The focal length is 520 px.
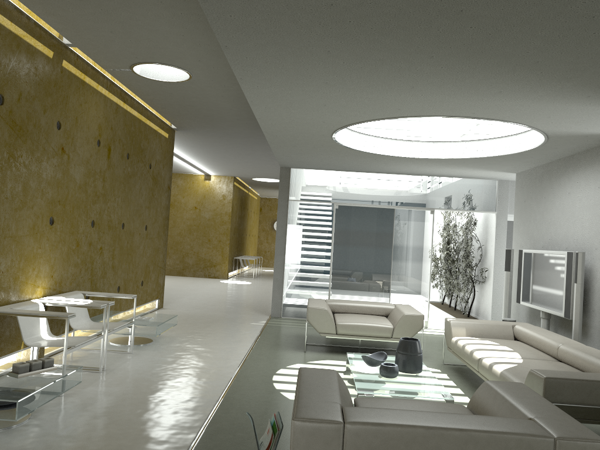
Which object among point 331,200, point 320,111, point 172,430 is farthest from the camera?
point 331,200

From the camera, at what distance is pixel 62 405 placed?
13.4ft

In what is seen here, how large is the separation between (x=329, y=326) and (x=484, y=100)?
337cm

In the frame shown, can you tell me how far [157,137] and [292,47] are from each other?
5718 millimetres

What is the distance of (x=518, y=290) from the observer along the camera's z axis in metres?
7.45

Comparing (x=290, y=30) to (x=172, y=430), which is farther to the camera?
(x=172, y=430)

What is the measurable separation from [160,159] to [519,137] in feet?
18.6

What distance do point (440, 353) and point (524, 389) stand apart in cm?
393

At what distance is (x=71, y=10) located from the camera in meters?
4.57

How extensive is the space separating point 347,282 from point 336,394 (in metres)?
6.41

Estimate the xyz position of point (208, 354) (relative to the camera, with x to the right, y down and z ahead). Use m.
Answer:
(-1.08, 1.52, 6.13)

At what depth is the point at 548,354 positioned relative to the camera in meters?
5.19

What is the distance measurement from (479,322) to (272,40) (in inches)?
168

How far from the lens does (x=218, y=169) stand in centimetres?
1515

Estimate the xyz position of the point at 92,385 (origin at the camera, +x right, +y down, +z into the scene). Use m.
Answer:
(-1.86, 1.43, 4.65)

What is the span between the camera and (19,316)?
4327 mm

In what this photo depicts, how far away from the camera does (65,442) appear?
11.1 ft

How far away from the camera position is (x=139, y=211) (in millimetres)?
8028

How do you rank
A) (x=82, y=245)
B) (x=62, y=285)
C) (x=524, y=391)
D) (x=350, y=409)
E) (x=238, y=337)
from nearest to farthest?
(x=350, y=409) → (x=524, y=391) → (x=62, y=285) → (x=82, y=245) → (x=238, y=337)

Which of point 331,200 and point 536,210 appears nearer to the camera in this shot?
point 536,210

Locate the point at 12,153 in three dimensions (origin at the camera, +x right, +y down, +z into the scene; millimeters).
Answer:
(-2572, -642, 4650)

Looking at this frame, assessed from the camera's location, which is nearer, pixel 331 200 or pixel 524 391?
pixel 524 391

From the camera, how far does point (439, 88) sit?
418cm
